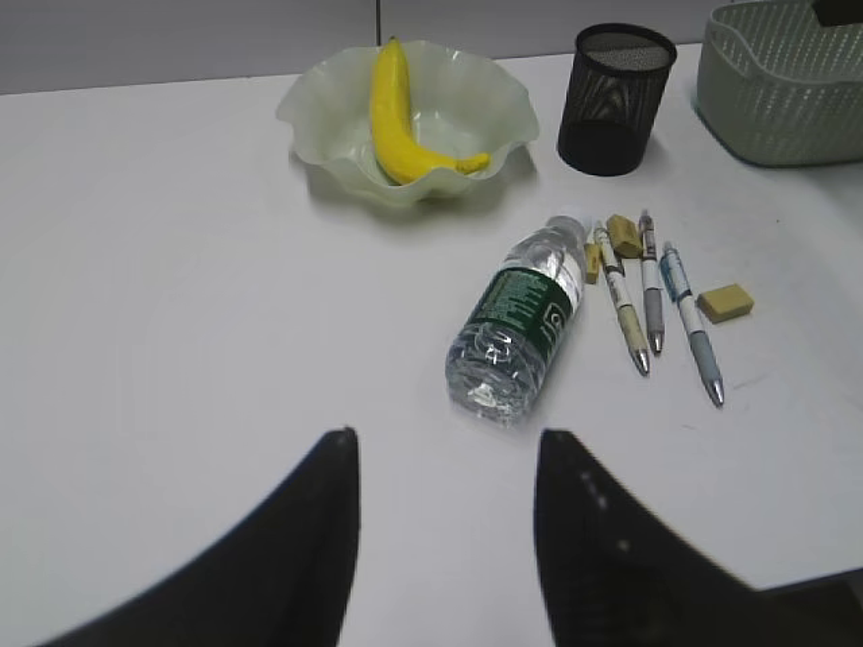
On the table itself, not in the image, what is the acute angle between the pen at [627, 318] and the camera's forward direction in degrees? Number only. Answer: 5
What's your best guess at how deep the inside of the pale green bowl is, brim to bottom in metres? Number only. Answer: 0.05
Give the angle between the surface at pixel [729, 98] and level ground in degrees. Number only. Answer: 80
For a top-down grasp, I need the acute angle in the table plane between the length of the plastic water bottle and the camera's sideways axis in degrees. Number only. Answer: 62
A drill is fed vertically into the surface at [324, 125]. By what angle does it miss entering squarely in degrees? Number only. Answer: 59
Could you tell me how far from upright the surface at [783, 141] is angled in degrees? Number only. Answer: 9
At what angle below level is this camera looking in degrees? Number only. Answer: 49
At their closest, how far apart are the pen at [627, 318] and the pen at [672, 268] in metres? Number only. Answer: 0.03
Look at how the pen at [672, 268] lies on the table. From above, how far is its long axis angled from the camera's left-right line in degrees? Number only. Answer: 90
